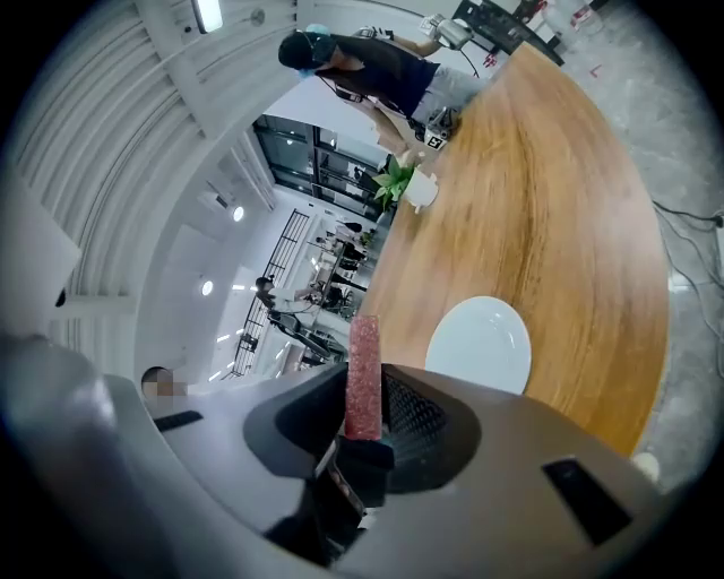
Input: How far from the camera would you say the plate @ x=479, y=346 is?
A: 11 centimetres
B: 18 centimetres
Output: B: 18 centimetres
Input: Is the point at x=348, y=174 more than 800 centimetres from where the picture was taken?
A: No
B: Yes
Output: A: No
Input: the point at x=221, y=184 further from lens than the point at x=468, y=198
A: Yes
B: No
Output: A: Yes
